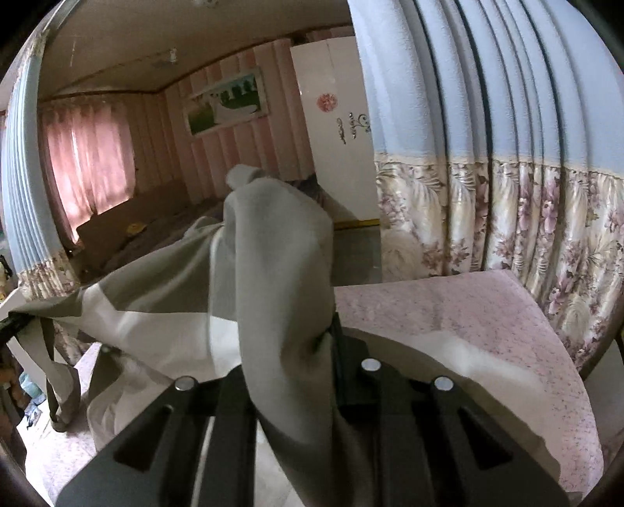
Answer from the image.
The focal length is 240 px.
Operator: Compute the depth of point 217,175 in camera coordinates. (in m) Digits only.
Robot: 3.226
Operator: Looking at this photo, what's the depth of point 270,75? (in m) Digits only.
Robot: 2.445
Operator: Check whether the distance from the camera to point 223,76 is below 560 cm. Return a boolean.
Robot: true
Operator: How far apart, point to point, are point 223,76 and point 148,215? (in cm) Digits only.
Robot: 219.0
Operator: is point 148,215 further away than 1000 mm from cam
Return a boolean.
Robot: true
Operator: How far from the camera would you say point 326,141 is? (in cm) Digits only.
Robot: 229.8
